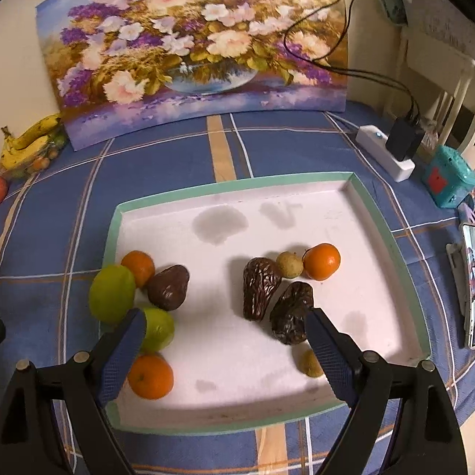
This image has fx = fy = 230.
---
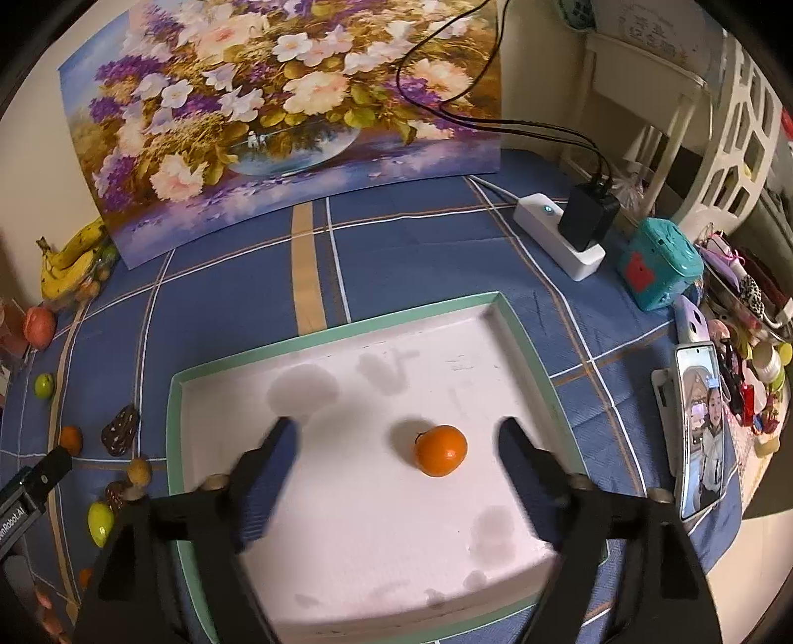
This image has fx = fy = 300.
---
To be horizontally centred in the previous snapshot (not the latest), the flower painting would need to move right.
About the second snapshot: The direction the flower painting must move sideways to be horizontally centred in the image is right.
